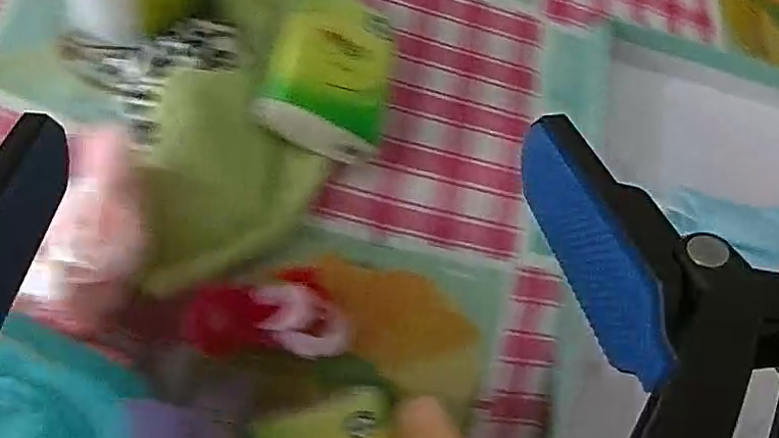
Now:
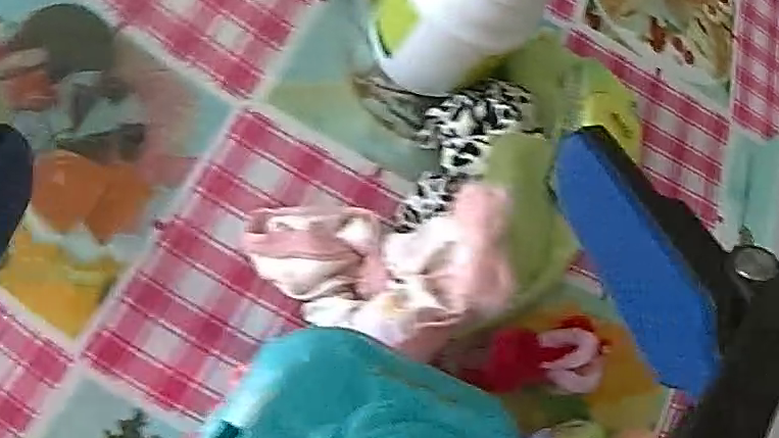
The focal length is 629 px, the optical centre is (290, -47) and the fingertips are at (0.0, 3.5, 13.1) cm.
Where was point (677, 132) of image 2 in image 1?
[464, 42]
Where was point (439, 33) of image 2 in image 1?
out of view
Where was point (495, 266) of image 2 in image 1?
[116, 213]
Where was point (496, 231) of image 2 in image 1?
[117, 174]
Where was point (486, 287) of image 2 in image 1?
[105, 236]
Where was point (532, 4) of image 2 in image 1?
out of view
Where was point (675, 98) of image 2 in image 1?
[458, 5]
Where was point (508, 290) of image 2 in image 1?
[141, 238]
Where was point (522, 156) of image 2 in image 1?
[199, 94]
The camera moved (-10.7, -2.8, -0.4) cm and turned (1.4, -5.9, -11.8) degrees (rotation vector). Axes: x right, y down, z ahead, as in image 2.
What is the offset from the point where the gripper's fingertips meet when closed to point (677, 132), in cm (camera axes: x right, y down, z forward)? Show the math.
Same point in image 1: (464, 42)
Lens distortion: too large to triangulate
Depth ≈ 27.8 cm
Right of the camera ≈ 20.5 cm
Down from the camera ≈ 9.5 cm
Offset = (right, down, depth) − fingertips = (20.5, 9.5, 27.8) − (0.0, 3.5, 13.1) = (20.5, 6.0, 14.7) cm
Between the fingers? no
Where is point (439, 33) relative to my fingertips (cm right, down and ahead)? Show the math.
Same point in image 1: out of view, so can't triangulate
Depth ≈ 22.3 cm
Right of the camera = (x − centre x) × depth / focal length = (439 − 290) × 22.3 / 629 = 5.3 cm
Down from the camera = (y − centre y) × depth / focal length = (33 − (-47)) × 22.3 / 629 = 2.8 cm
Offset = (right, down, depth) − fingertips = (5.3, 2.8, 22.3) − (0.0, 3.5, 13.1) = (5.3, -0.7, 9.2) cm
Between the fingers? no
